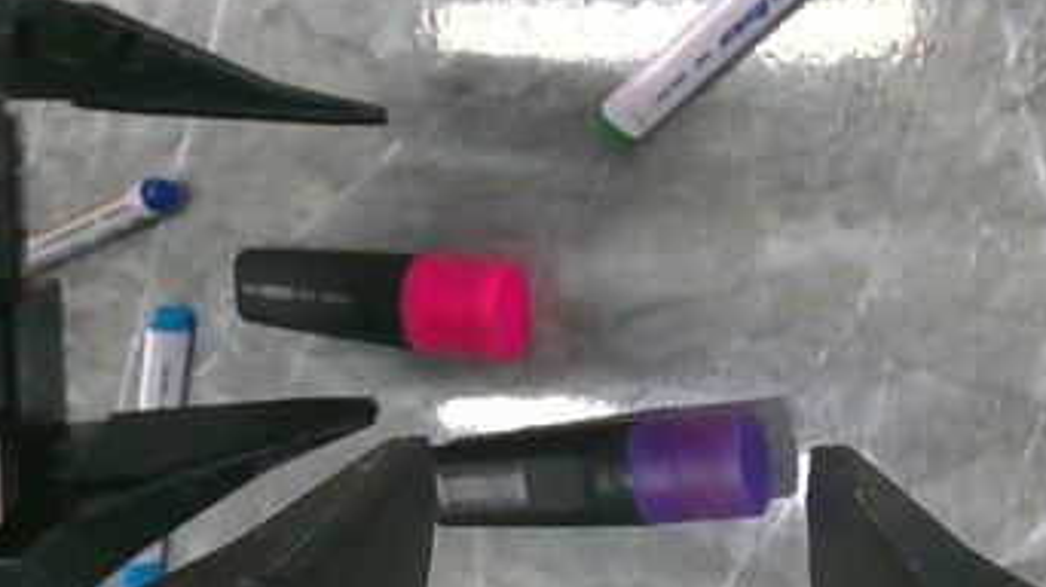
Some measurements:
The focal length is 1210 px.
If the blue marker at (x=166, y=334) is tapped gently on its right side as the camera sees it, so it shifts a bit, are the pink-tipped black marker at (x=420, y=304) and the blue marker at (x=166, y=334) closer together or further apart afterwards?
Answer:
Further apart
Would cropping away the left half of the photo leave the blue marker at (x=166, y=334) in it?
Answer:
No
